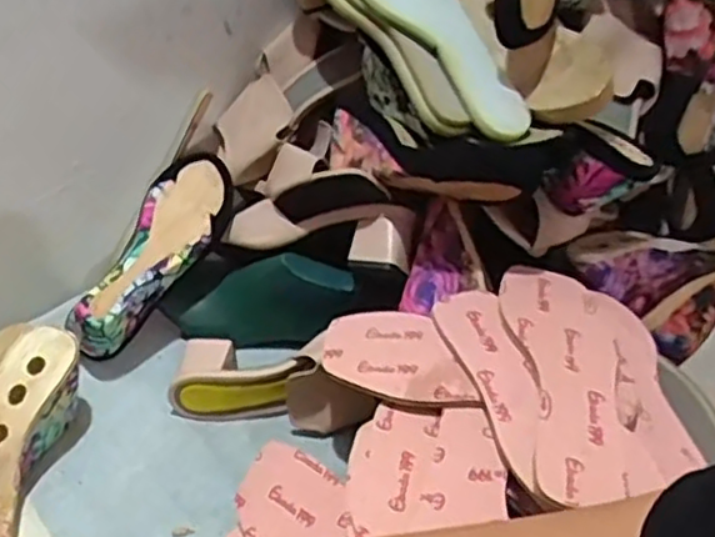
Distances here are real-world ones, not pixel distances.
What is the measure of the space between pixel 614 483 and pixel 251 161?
0.459 metres

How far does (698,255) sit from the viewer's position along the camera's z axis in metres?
0.792

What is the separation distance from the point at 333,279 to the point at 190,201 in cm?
15.6

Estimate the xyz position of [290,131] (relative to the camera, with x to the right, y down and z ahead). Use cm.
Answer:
(-7.0, -14.3, 81.5)

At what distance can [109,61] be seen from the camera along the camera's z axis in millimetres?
718

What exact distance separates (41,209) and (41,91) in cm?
12.2

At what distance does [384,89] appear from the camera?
75.5 cm

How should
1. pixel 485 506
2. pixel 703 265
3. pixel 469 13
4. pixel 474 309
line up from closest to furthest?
pixel 485 506 < pixel 474 309 < pixel 469 13 < pixel 703 265

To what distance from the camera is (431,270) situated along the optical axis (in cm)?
70.9

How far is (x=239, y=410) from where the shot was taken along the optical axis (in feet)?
2.346

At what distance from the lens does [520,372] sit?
58.9cm

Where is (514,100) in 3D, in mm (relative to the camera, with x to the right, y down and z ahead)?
(134, -144, 679)

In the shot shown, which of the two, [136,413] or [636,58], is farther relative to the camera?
[636,58]

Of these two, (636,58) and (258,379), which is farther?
(636,58)

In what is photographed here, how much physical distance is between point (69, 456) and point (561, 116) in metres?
0.518

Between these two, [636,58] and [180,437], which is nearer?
[180,437]

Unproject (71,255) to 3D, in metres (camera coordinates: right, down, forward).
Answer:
(-0.296, -0.014, 0.798)

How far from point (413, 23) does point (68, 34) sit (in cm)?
30.8

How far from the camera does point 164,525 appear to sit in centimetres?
64.8

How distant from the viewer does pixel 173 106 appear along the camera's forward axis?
31.37 inches

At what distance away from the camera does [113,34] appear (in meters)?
0.705

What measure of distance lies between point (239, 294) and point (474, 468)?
1.012 feet

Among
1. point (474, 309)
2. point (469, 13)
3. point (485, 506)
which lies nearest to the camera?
point (485, 506)
